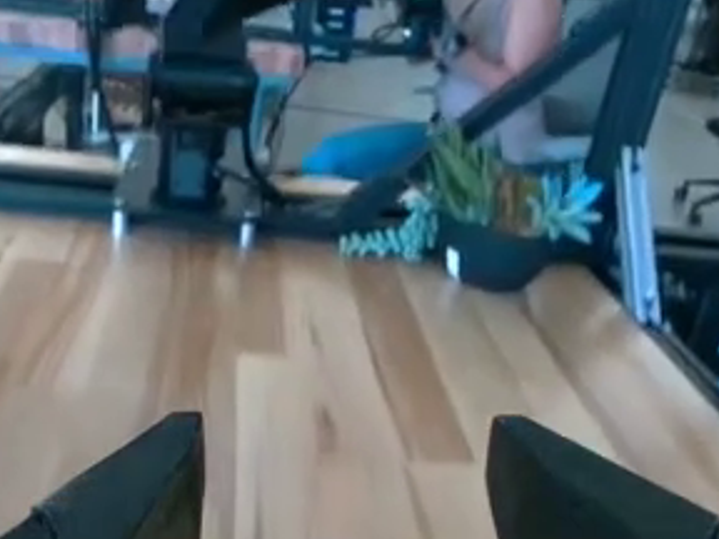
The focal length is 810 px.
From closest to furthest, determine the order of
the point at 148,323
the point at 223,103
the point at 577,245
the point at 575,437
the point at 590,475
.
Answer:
the point at 590,475 → the point at 575,437 → the point at 148,323 → the point at 223,103 → the point at 577,245

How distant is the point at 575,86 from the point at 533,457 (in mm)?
641

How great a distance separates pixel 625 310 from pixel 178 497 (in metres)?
0.648

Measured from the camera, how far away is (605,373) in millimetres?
575

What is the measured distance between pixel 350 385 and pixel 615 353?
0.219 m

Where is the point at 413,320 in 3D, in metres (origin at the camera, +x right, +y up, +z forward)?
(0.038, -0.039, 0.603)

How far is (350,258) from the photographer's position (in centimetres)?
69.8

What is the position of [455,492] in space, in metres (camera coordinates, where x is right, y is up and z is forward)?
(0.050, -0.117, 0.423)

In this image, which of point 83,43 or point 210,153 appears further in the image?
point 83,43

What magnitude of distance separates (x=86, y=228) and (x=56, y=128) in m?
2.110

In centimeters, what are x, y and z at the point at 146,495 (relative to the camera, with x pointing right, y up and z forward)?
(-2.1, -2.2, 7.6)

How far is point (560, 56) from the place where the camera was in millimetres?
675

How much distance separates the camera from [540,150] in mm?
698

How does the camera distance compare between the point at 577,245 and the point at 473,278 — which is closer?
the point at 473,278

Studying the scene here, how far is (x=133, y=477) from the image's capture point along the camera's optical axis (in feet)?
0.263

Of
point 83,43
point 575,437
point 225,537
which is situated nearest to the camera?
point 225,537

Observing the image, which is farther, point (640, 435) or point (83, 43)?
point (83, 43)

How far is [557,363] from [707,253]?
280 millimetres

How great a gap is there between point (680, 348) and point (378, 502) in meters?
0.325

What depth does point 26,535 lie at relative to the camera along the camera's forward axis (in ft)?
0.218

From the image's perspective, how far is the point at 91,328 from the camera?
20.37 inches

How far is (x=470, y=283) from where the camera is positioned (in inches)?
26.48

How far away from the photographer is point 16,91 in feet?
6.304
